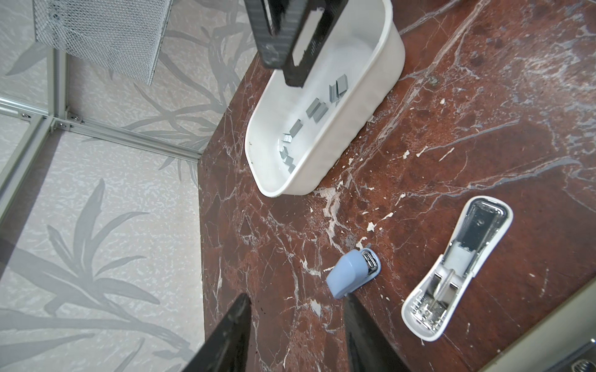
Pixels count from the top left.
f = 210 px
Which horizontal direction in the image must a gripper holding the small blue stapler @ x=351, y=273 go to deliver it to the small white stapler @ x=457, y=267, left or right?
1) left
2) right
2

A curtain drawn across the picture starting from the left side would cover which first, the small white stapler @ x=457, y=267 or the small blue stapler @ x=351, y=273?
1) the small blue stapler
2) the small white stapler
1

